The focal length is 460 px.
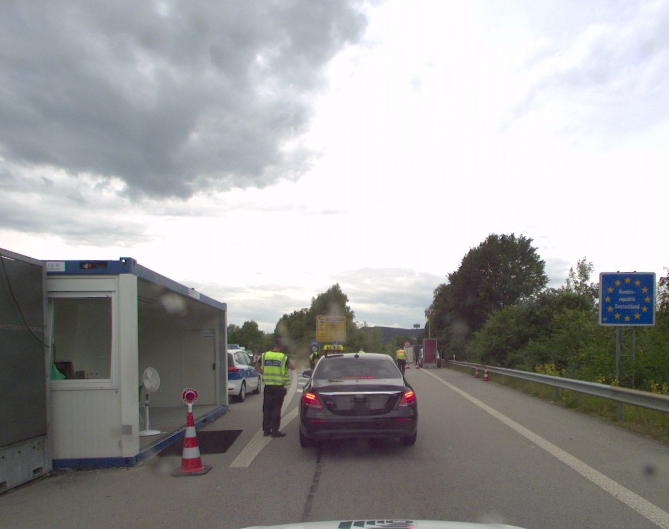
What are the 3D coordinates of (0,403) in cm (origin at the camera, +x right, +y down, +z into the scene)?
(-370, 155, 522)

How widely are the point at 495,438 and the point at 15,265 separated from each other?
7206 millimetres

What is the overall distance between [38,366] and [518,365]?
17.9 m

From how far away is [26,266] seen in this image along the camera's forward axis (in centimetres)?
598

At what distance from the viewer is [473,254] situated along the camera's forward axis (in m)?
41.4

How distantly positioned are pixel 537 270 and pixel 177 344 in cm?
3621

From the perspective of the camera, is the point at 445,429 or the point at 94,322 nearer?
the point at 445,429

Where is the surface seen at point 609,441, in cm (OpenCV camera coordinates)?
(446, 278, 670)

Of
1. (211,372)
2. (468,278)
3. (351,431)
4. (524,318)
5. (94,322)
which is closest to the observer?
(351,431)

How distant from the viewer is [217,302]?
1145 cm

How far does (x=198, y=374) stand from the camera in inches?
478

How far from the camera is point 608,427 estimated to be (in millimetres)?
8004

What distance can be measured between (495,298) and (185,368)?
34.9 m

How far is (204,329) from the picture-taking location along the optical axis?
12291mm

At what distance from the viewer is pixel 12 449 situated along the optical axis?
522 centimetres

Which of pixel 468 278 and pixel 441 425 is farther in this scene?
pixel 468 278

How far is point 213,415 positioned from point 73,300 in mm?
4609

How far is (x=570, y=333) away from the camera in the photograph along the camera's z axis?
58.7ft

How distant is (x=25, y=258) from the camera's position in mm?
5925

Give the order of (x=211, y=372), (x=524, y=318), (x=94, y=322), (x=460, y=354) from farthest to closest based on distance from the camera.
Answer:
(x=460, y=354), (x=524, y=318), (x=211, y=372), (x=94, y=322)

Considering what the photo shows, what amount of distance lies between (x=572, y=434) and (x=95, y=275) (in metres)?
7.89

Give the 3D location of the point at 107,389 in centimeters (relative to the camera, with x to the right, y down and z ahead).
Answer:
(-305, 168, 626)
